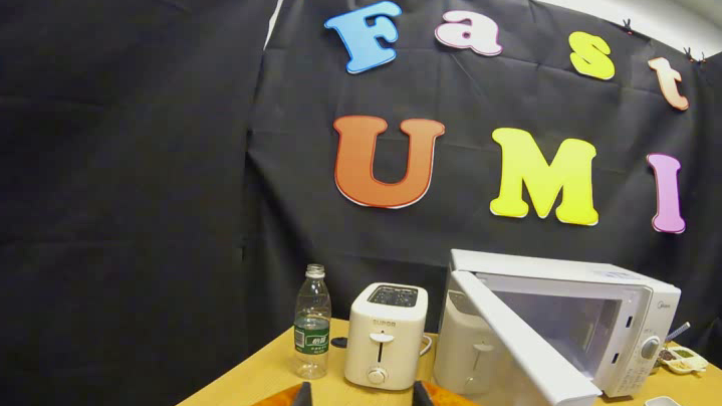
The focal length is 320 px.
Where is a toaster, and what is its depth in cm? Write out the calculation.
Location: (388, 349)
Endpoints: (351, 331), (424, 342)
Size in the image = √((424 − 351)² + (342 − 331)²) = 74 px
Actual size ≈ 11.2 cm
Distance = focal length × actual size / size in the image = 320 × 11.2 / 74 = 48.4 cm
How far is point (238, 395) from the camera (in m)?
0.40
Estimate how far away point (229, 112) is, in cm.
72.1
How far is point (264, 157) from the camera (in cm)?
81.9
